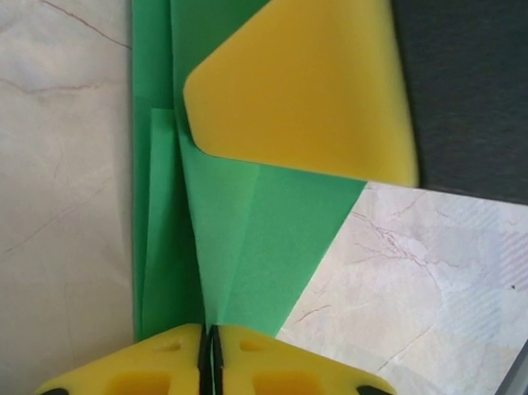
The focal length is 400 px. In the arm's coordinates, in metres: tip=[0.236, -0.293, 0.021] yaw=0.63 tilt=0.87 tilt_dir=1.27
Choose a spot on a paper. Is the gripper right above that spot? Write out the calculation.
Paper: pixel (264, 243)
Spot straight below the gripper: (191, 338)
Error right in the image ≈ 0.025 m
Error up in the image ≈ 0.020 m
Image right, in the arm's axes = (cos(yaw), sin(yaw)) = (cos(0.63), sin(0.63)) = (0.808, 0.589)
Image up, in the arm's axes = (-sin(yaw), cos(yaw)) = (-0.589, 0.808)
Move = error right × image right + error up × image up = 0.025 × (0.808, 0.589) + 0.020 × (-0.589, 0.808) = (0.008, 0.031) m
Goal = tip + move = (0.236, -0.293) + (0.008, 0.031) = (0.244, -0.262) m
Distance to move = √(0.008² + 0.031²) = 0.032 m
Lined up (within 0.02 m)? 0.032 ≥ 0.02, so no
